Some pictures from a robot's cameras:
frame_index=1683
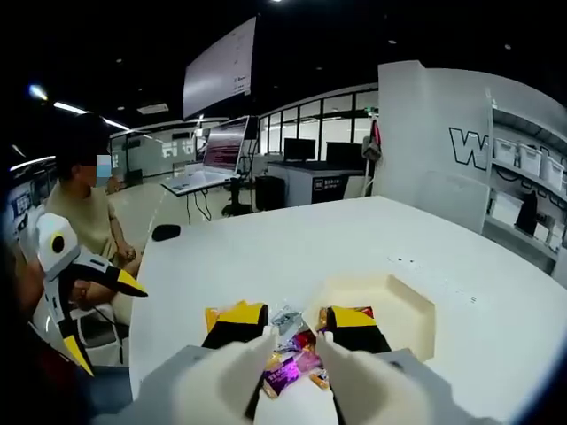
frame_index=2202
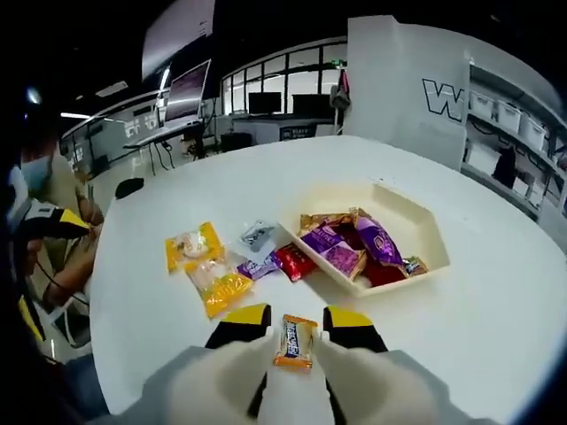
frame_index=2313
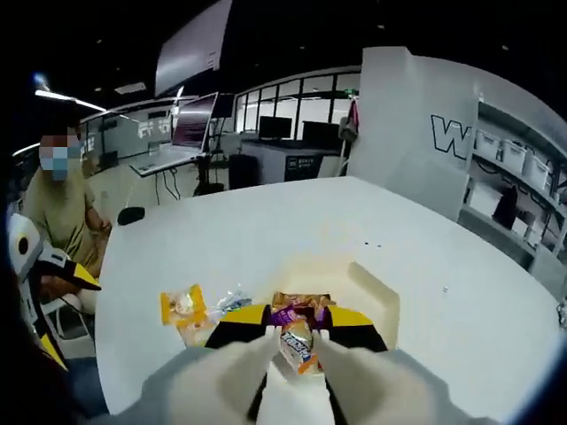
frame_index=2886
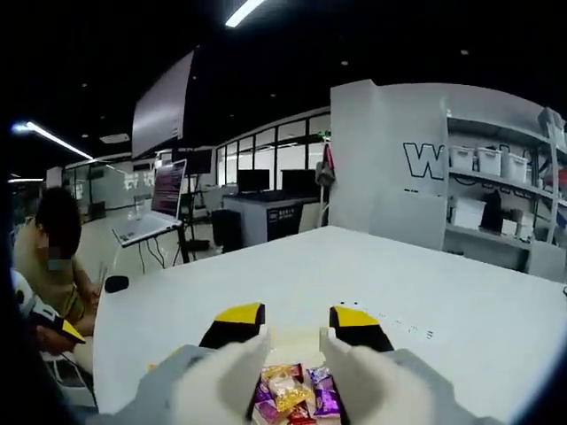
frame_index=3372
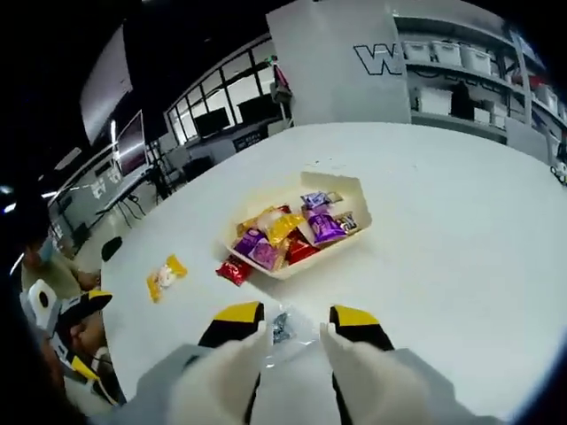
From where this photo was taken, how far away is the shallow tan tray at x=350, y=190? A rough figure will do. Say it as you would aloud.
Twenty-eight centimetres.

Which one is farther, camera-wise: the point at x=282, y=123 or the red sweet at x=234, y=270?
The point at x=282, y=123.

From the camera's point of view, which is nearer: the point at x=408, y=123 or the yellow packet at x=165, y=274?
The yellow packet at x=165, y=274.

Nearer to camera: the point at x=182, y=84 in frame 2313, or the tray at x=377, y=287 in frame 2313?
The tray at x=377, y=287 in frame 2313.

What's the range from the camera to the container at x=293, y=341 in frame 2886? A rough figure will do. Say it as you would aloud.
Twenty-nine centimetres.

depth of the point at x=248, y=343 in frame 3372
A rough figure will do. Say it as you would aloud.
Six centimetres.

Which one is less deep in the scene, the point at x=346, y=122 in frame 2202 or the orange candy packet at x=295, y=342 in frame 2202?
The orange candy packet at x=295, y=342 in frame 2202.

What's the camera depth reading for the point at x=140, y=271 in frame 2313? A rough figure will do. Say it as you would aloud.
Twenty-six centimetres.

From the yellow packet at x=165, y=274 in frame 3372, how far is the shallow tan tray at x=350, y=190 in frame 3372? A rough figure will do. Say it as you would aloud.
Thirty-one centimetres.

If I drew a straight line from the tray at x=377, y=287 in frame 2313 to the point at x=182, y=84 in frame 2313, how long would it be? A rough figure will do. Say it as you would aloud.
Eighty-eight centimetres.

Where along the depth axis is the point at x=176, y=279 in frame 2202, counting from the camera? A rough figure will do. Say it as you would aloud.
Seventeen centimetres.

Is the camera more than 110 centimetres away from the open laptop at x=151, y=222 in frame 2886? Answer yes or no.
No.

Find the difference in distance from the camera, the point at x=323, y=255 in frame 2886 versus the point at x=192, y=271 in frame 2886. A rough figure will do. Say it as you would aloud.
Seventeen centimetres.

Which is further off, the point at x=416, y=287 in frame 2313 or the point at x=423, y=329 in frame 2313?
The point at x=416, y=287 in frame 2313.

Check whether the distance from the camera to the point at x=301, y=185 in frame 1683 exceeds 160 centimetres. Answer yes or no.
Yes.

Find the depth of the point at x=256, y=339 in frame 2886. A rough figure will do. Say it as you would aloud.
Seven centimetres.

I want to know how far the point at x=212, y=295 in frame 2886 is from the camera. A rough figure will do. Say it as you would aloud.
Forty-three centimetres.

